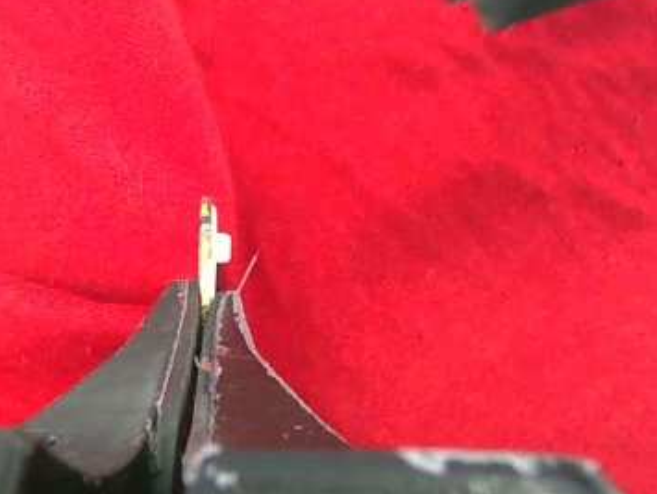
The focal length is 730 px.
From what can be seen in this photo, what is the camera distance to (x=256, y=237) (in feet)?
0.837

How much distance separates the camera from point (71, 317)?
230 millimetres

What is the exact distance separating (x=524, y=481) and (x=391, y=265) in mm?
225

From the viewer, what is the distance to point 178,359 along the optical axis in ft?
0.329

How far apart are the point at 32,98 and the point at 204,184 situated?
0.074 m

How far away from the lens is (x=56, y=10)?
0.277m

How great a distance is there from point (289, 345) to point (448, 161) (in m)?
0.093

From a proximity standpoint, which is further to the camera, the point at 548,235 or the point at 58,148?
the point at 548,235

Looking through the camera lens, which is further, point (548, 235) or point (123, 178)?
point (548, 235)

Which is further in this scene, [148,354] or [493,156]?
[493,156]

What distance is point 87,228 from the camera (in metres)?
0.243

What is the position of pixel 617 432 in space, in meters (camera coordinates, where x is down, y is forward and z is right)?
(0.059, 0.249, 0.092)

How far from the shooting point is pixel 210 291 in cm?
13.6

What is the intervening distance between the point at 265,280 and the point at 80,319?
6.3 cm

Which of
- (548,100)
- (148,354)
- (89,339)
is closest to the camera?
(148,354)

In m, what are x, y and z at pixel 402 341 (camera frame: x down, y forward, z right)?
(0.031, 0.249, 0.024)

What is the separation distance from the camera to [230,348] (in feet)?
0.345

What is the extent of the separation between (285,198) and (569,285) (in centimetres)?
10.3

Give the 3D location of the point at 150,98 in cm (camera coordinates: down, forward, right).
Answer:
(-5.6, 26.6, -6.7)

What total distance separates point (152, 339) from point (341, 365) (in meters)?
0.140

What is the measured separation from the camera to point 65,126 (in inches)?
10.04

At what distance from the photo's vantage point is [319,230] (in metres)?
0.259

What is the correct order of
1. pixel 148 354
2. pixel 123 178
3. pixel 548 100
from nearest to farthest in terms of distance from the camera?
pixel 148 354
pixel 123 178
pixel 548 100
